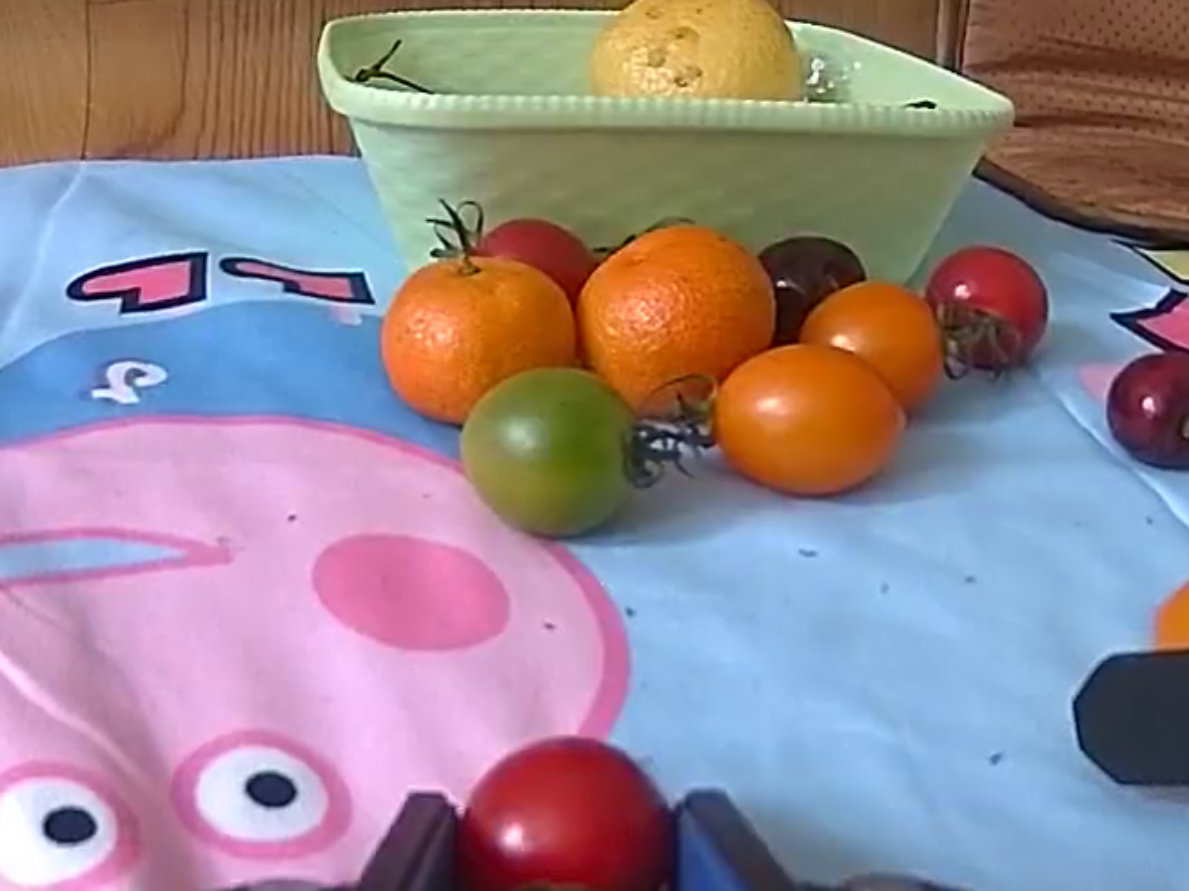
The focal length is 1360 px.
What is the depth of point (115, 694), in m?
0.191
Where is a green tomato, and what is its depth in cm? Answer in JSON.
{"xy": [545, 443], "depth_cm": 22.3}
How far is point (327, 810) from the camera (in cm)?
17.6
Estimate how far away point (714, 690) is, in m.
0.202
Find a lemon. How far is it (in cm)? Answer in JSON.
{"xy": [696, 35], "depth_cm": 39.1}
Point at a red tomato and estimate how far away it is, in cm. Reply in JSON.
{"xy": [988, 296], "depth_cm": 29.4}
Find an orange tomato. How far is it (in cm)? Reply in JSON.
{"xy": [888, 329], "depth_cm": 26.9}
